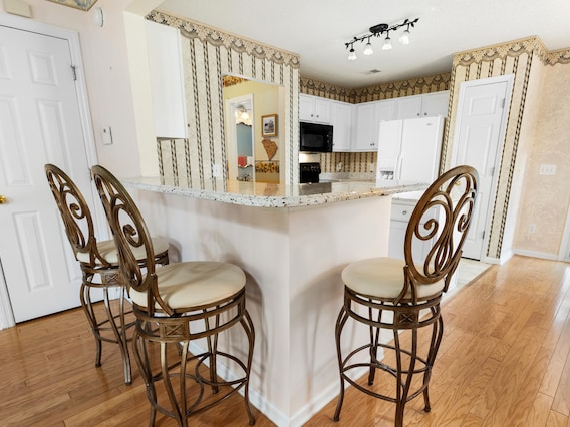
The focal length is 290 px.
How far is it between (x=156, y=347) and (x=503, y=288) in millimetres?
3138

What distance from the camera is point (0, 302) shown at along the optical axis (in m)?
2.06

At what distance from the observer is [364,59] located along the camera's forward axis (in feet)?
12.1

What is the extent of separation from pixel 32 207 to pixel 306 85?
392 centimetres

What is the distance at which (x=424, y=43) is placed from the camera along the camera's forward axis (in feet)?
10.5

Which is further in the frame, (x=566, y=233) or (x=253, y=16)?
(x=566, y=233)

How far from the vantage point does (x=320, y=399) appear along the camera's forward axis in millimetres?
1417

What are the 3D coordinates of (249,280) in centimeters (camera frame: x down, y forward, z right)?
(32, 137, -17)

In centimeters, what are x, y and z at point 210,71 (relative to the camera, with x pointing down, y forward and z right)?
(-143, 289, -76)

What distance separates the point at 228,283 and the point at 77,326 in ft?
5.75

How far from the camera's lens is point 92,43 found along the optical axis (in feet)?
6.85

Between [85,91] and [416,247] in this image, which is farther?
[416,247]

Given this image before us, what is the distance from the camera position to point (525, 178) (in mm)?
3759

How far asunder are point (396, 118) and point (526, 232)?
240 centimetres

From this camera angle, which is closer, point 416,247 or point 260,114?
point 416,247

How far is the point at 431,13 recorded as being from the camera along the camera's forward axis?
2.53 m

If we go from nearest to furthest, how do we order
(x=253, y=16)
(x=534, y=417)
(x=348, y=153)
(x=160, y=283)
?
(x=160, y=283)
(x=534, y=417)
(x=253, y=16)
(x=348, y=153)

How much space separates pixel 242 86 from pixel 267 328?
4.42m

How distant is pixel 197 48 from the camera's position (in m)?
2.78

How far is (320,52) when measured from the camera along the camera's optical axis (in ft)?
11.4

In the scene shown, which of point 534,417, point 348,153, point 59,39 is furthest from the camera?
point 348,153

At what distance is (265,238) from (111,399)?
1.19m

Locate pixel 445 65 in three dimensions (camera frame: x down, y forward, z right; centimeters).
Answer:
(-202, 397, 218)
